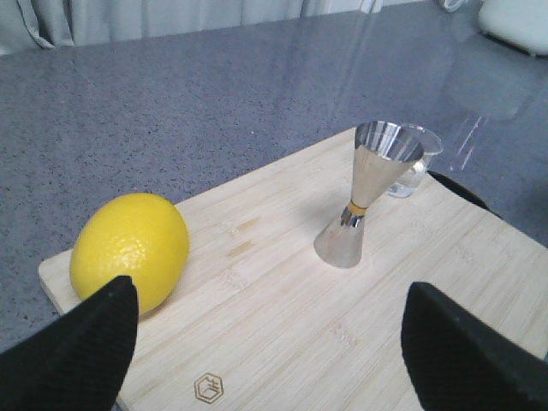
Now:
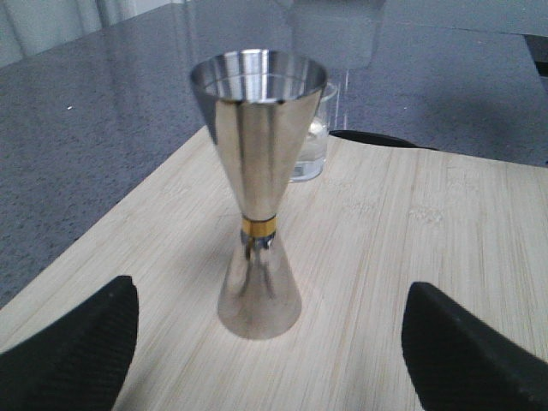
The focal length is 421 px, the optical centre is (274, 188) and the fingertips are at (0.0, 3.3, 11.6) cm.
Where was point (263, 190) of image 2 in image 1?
[366, 192]
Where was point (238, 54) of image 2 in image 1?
[385, 123]
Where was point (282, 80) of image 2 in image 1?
[401, 145]
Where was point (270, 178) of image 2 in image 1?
[372, 189]
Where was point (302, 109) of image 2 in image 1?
[401, 165]
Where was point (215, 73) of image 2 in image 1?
[369, 128]
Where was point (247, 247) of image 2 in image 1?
[345, 216]
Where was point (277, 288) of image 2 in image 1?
[352, 245]
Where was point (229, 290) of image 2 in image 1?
[325, 235]
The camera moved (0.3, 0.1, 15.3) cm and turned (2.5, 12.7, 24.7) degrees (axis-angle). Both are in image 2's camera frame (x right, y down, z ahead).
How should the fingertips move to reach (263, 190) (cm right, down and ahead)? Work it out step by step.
Same point in image 1: (366, 192)
Lens distortion: small, but the point shifts too little to triangulate reliably
Estimated depth ≈ 15.3 cm
Right of the camera = (x - centre x) * depth / focal length = (263 - 274) * 15.3 / 421 = -0.4 cm
Down from the camera = (y - centre y) * depth / focal length = (190 - 188) * 15.3 / 421 = 0.1 cm
Offset = (right, down, depth) - fingertips = (-0.4, 0.1, 15.3) - (0.0, 3.3, 11.6) = (-0.4, -3.2, 3.7) cm
Between the fingers? no
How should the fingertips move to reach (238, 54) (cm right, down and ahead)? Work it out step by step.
Same point in image 1: (385, 123)
Lens distortion: small
Without the rotation = (385, 123) rotated by (-2.5, -12.7, -24.7) degrees = (260, 123)
Shift in y = 123 - 54 = 69 px
Pixels from centre = 123 - 188 = -65 px
Depth = (focal length * move down - pixels from centre * move ahead) / shift = (421 * 0.1 - (-65) * 15.3) / 69 = (42.1 - (-994.5)) / 69 = 1036.6 / 69 = 15.0 cm
Right of the camera = (x - centre x) * depth / focal length = (238 - 274) * 15.0 / 421 = -1.3 cm
Down from the camera = (y - centre y) * depth / focal length = (54 - 188) * 15.0 / 421 = -4.8 cm
Offset = (right, down, depth) - fingertips = (-1.3, -4.8, 15.0) - (0.0, 3.3, 11.6) = (-1.3, -8.1, 3.4) cm
Between the fingers? no
